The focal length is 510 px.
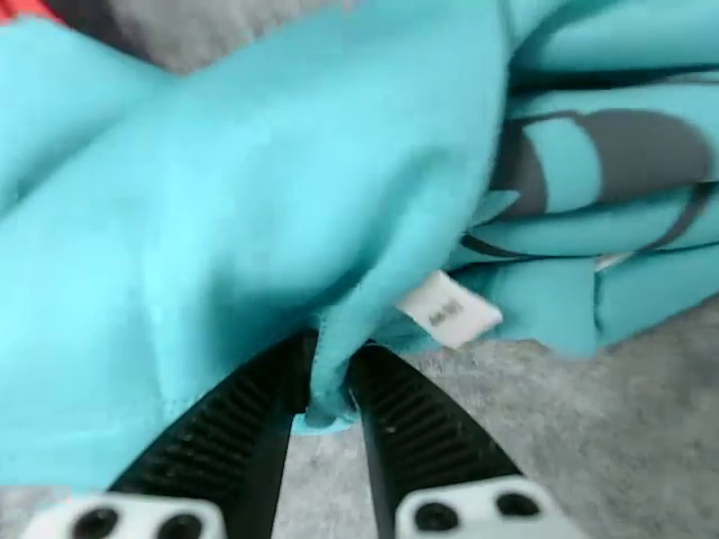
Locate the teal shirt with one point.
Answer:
[248,225]

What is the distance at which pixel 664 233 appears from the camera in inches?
4.59

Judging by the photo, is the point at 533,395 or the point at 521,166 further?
the point at 533,395

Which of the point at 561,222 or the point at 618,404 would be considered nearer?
the point at 561,222

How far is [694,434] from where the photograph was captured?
0.451 ft

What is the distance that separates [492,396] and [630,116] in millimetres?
78

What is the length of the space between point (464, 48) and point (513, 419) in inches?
3.83

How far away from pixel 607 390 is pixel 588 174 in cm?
6.4

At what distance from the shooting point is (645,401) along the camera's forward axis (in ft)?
0.451

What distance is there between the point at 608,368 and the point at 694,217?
0.149ft

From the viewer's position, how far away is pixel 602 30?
0.106 meters

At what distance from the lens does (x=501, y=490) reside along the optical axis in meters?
0.076

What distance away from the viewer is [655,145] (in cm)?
10.4

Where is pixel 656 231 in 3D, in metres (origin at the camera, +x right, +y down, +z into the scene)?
(0.070, -0.007, 0.116)

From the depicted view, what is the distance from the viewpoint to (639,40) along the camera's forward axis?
0.105m

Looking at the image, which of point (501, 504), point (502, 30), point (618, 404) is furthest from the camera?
point (618, 404)

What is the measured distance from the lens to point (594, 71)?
111 millimetres

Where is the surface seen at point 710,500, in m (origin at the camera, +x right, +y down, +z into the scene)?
(0.101, 0.066, 0.141)
